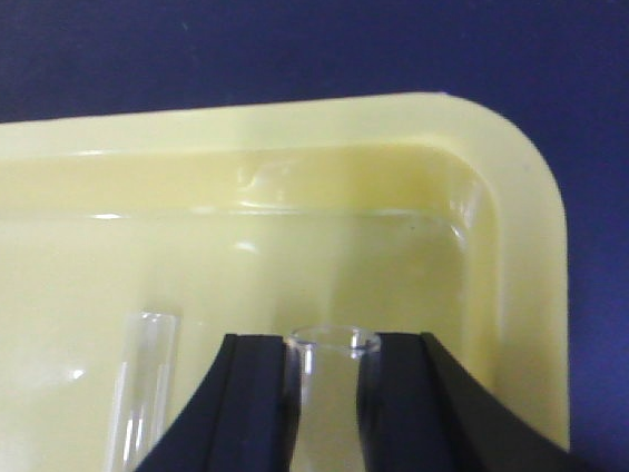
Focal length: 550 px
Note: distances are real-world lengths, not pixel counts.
Pixel (95, 46) lies at a distance from pixel (431, 343) of about 20.3 cm.
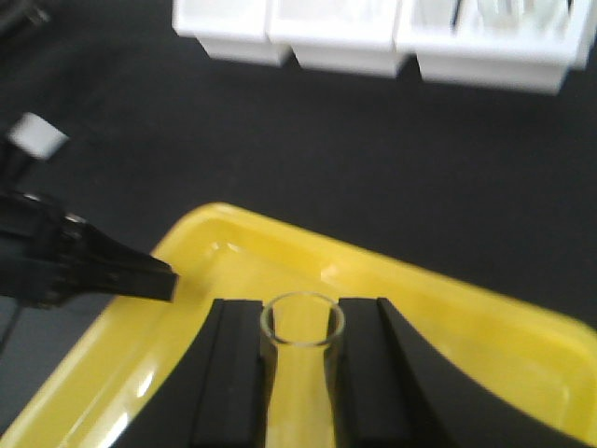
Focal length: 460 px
Pixel (195, 135) lies at a distance from pixel (237, 222) of about 20.0 cm.
